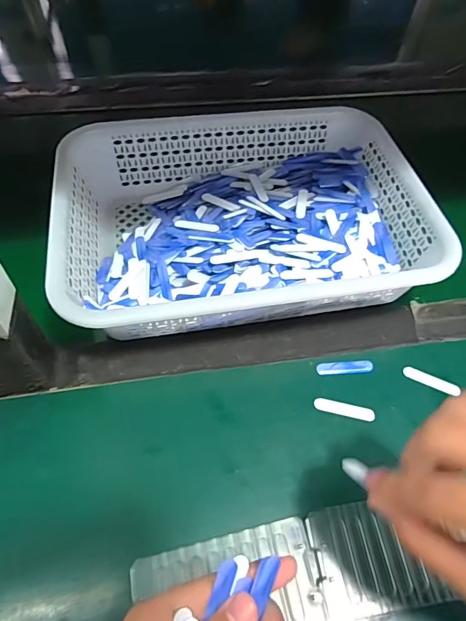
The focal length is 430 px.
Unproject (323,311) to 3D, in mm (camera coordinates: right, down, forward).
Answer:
(88, 1, 417)

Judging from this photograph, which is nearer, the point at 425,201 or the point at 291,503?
the point at 291,503

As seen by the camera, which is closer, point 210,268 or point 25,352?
point 25,352

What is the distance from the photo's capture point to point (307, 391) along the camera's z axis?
38.2cm

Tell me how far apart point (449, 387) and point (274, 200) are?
26.2 centimetres

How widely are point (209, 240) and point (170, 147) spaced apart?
0.444ft

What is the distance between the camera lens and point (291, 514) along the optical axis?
0.325 metres

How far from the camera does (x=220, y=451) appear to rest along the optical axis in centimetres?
35.5

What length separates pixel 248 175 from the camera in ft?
1.642

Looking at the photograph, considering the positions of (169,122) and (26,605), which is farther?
(169,122)

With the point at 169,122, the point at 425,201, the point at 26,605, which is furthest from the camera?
the point at 169,122

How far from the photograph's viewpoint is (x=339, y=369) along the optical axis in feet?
1.288

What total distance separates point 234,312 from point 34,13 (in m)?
1.505

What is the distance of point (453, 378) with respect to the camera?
1.310 feet

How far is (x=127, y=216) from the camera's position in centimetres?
50.5

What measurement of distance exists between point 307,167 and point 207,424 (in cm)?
33.1

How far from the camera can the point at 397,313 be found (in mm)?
435

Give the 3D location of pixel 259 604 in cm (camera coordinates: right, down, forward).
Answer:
(1.4, 15.3, 22.9)

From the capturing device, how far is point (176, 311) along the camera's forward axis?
1.237ft

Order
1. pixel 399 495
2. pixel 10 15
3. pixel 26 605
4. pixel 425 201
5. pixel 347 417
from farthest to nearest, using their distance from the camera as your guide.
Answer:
1. pixel 10 15
2. pixel 425 201
3. pixel 347 417
4. pixel 26 605
5. pixel 399 495

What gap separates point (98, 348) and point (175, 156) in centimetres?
24.7

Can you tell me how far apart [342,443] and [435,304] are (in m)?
0.184

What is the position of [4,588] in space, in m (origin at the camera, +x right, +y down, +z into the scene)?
(-0.155, 0.188, 0.302)
